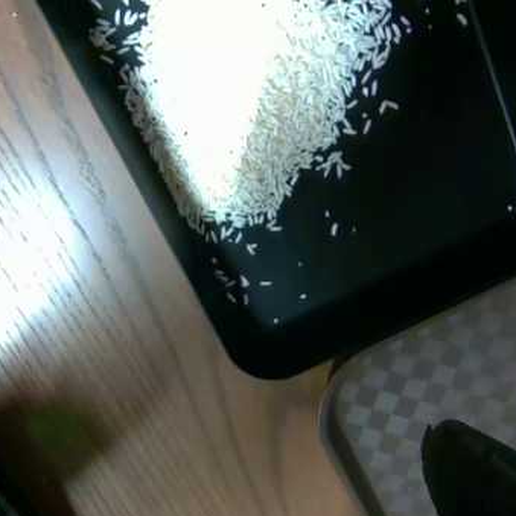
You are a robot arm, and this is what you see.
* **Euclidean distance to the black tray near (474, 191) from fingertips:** 22.7 centimetres
